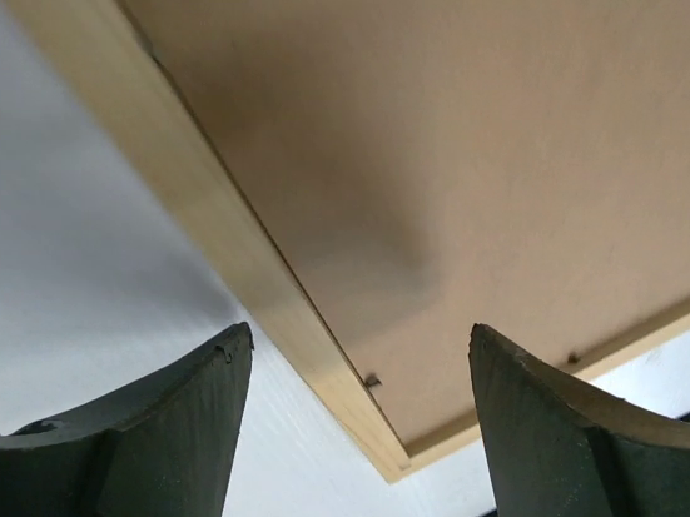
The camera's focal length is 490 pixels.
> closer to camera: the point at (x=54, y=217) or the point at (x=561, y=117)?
The point at (x=54, y=217) is in front.
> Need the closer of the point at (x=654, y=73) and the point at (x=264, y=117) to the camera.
Going with the point at (x=264, y=117).
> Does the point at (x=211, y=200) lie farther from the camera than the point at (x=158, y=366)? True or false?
False
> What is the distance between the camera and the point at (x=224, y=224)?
About 125 millimeters.
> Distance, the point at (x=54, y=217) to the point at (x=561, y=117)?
Around 138 millimeters.
